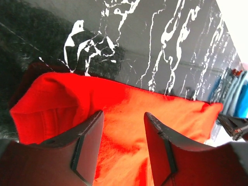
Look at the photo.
* **the red cloth at pixel (174, 116) horizontal side vs hand:** Right
